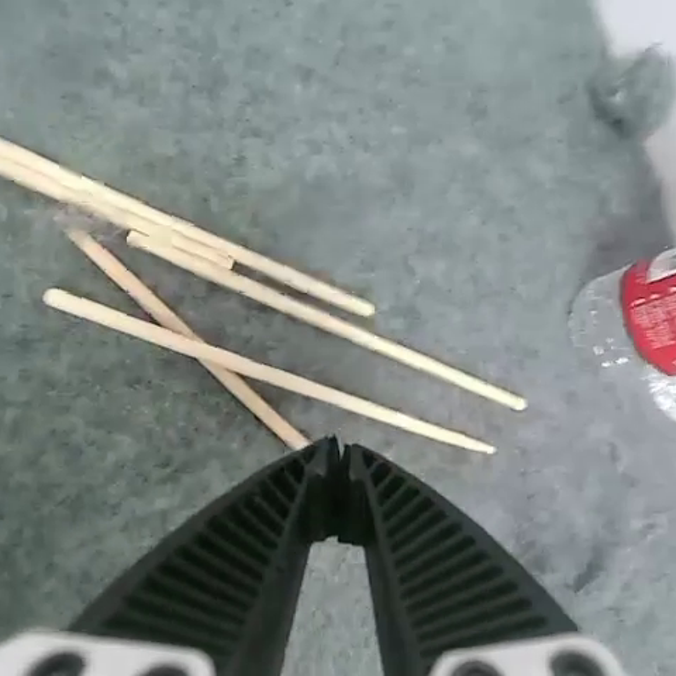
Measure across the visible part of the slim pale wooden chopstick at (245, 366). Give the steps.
Real size ≈ 19.1 cm
Edges: (44, 294), (488, 453)
Size in the image = √((488 − 44)² + (453 − 294)²) = 472 px
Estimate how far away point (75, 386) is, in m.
0.207
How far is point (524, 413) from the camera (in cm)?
31.2
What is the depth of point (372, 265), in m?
0.284
